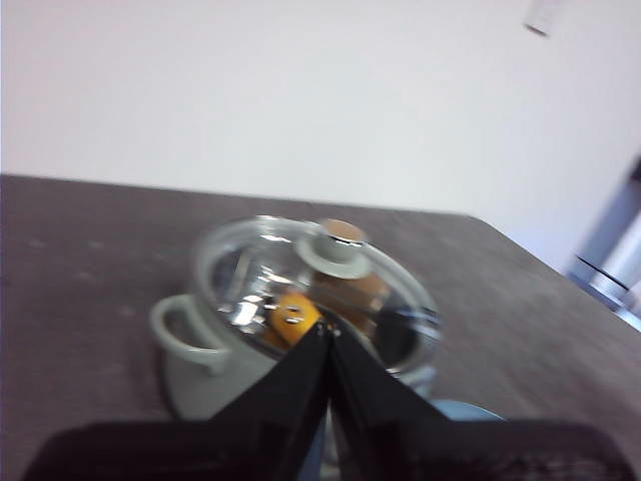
Q1. Which is further into the scene, the steamer at (211, 372) or pixel (378, 114)?
A1. It's pixel (378, 114).

Q2. Tell me if the yellow-orange corn at (292, 316) is farther away than pixel (581, 431). (yes/no)
A2. yes

Q3. i need the depth for pixel (367, 165)
A3. Close to 1.012 m.

Q4. Distance from camera to pixel (501, 360) minus distance to pixel (25, 414): what is it?
A4. Depth difference is 0.294 m.

Q5. Can you tell if pixel (154, 373) is closer to the camera than pixel (311, 443)? (yes/no)
A5. no

